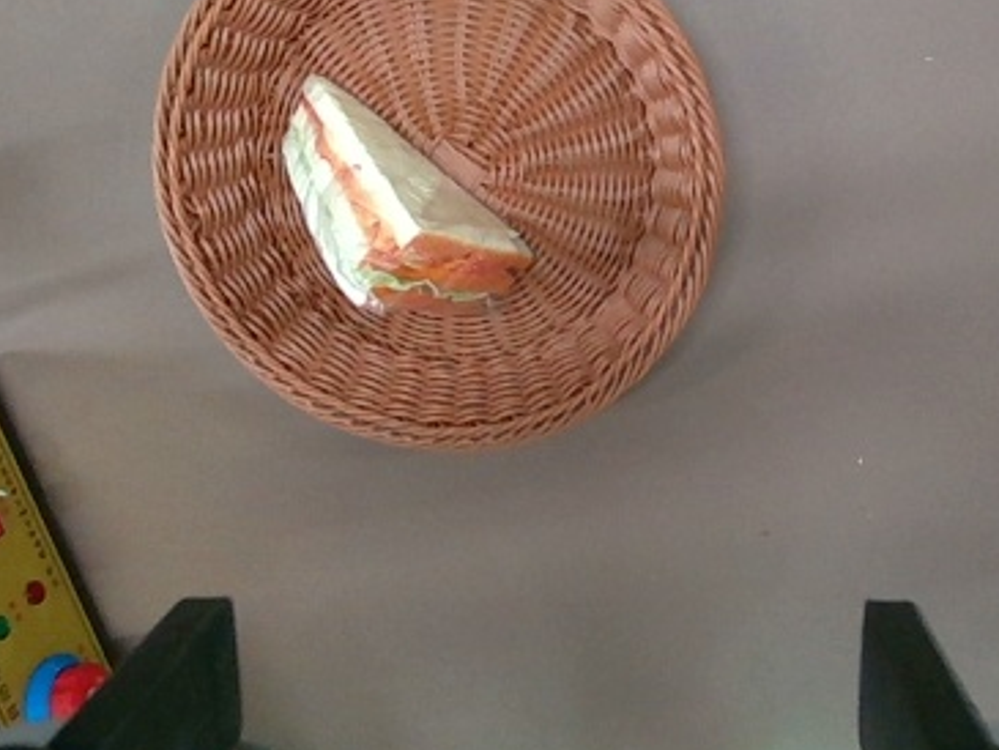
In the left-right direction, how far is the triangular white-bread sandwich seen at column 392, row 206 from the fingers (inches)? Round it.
4 in left
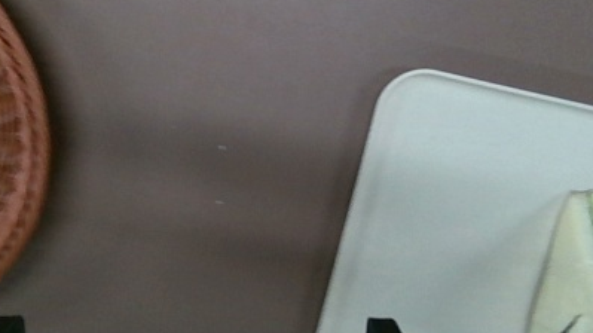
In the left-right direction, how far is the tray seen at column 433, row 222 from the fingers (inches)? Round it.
6 in right
